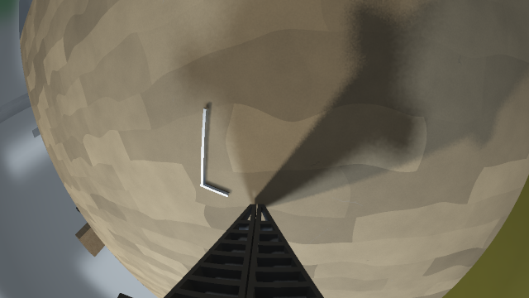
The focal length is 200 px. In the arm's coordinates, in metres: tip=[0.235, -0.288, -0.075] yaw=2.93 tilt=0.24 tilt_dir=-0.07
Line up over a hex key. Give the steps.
Hex key: at (203, 156)
Spot straight below the gripper: (257, 204)
Offset right in the image ≈ -0.034 m
Offset up in the image ≈ 0.035 m
Image right, in the arm's axes = (cos(yaw), sin(yaw)) = (cos(2.93), sin(2.93)) = (-0.978, 0.210)
Image up, in the arm's axes = (-sin(yaw), cos(yaw)) = (-0.210, -0.978)
Move = offset right × image right + offset up × image up = -0.034 × (-0.978, 0.210) + 0.035 × (-0.210, -0.978) = (0.026, -0.041) m
Target = tip + move = (0.235, -0.288) + (0.026, -0.041) = (0.261, -0.329) m
Distance to move = √(0.026² + (-0.041)²) = 0.049 m
Lined up already (within 0.02 m)? 0.049 ≥ 0.02, so no
